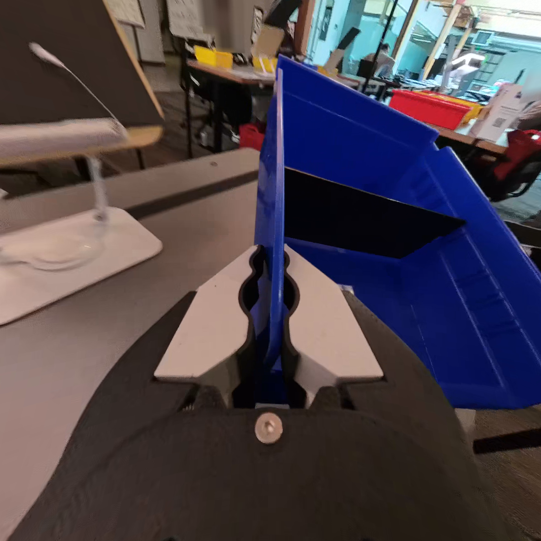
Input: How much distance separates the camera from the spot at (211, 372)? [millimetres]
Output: 64
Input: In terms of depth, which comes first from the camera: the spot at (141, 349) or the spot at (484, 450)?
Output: spot at (141, 349)
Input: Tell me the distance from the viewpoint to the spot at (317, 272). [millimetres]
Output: 106
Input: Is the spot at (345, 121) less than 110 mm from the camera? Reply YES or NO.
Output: NO
